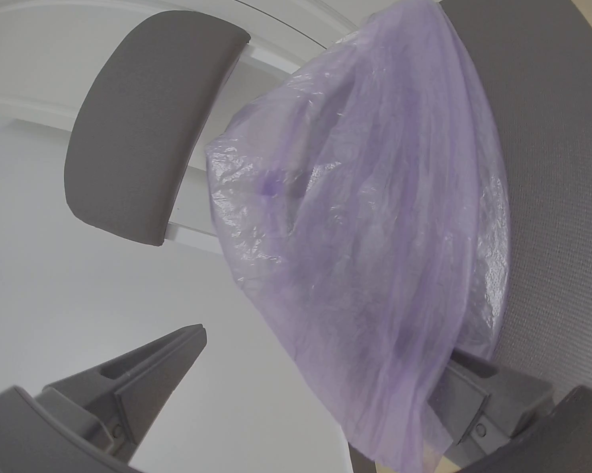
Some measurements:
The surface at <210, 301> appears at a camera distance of 544mm.
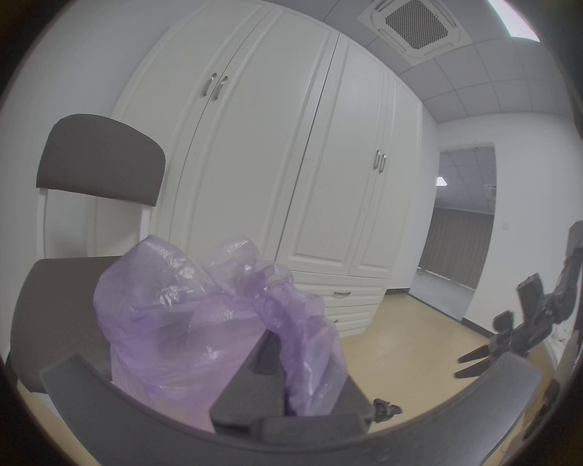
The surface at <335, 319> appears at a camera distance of 797mm.
